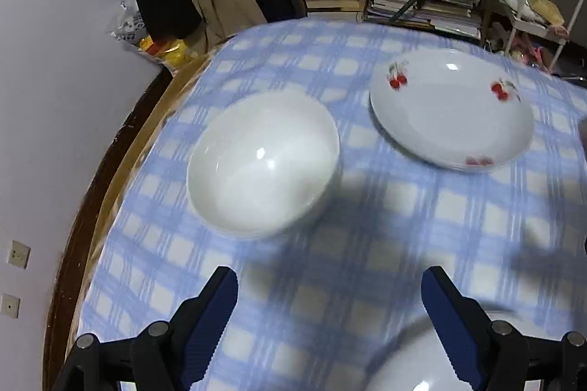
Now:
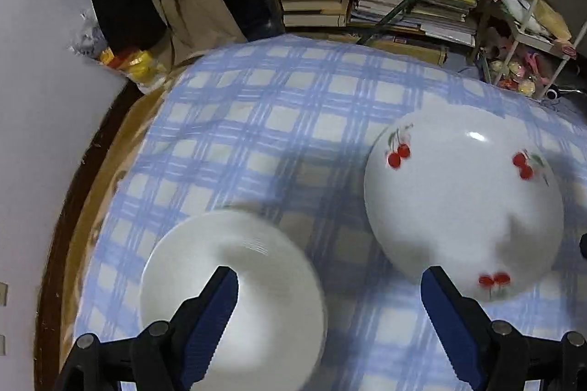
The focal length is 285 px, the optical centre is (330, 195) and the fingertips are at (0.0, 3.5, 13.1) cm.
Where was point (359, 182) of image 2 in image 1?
[368, 98]
